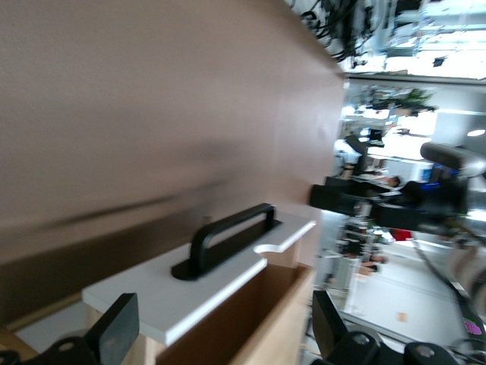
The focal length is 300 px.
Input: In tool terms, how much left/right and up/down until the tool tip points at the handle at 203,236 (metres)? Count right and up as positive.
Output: (-0.027, 0.009)
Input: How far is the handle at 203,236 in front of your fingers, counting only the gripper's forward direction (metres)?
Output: 0.097
